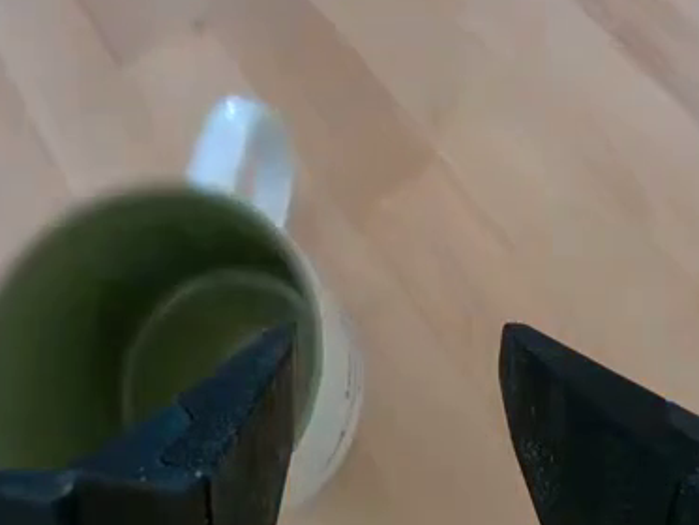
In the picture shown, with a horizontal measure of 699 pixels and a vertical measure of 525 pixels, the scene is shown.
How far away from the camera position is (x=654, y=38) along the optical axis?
0.272 meters

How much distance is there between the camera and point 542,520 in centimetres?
9.1

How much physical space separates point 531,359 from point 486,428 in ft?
0.493

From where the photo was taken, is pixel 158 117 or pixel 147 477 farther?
pixel 158 117

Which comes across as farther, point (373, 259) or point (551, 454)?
point (373, 259)

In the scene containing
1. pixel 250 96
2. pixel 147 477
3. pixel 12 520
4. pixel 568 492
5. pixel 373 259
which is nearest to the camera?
pixel 12 520

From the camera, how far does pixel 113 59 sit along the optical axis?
300 millimetres

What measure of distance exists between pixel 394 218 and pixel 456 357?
2.49 inches

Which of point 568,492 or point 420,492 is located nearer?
point 568,492

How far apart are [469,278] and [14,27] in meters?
0.271

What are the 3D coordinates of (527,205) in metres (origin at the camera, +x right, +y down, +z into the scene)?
(0.075, -0.024, 0.255)

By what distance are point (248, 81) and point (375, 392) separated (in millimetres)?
157

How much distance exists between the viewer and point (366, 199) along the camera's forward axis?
0.865ft

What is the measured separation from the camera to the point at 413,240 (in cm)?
25.6

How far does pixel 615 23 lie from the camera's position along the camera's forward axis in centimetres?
27.6

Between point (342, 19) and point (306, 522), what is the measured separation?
0.738ft

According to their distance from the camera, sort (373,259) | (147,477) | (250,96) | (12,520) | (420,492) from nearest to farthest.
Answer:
(12,520)
(147,477)
(420,492)
(373,259)
(250,96)

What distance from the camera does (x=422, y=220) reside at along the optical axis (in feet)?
0.846

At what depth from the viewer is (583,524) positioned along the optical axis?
0.257ft

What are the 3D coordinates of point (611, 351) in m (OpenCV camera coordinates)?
(0.101, 0.034, 0.235)

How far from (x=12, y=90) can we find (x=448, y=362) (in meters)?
0.254

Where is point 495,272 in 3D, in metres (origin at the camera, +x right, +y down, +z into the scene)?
(0.059, 0.004, 0.248)

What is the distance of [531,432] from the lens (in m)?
0.093
